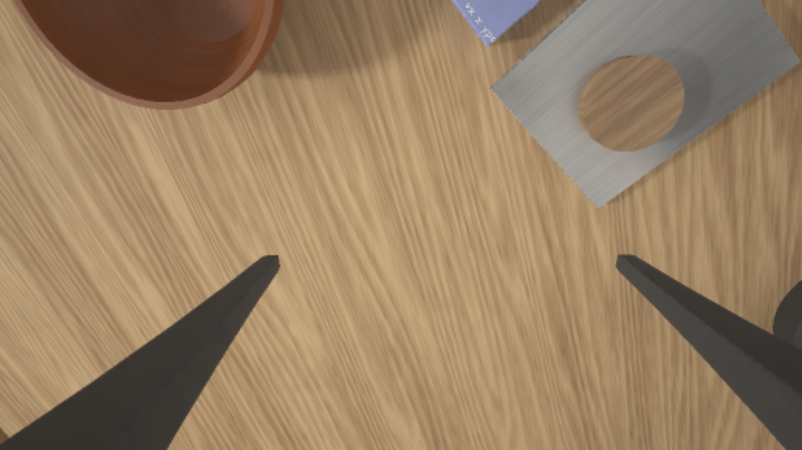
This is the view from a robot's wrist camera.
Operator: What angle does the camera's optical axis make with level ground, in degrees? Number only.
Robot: 63
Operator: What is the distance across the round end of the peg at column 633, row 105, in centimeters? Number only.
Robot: 4.9
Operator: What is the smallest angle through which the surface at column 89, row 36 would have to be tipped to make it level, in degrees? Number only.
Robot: 67
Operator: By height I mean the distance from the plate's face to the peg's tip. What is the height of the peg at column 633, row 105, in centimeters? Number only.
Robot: 1.1
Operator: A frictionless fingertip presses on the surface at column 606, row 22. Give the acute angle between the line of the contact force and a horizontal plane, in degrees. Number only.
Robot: 90
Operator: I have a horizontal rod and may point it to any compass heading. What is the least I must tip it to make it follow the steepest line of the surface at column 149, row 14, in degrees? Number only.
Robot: 39
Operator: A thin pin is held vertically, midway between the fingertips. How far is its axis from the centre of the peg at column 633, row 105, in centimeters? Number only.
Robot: 9.6
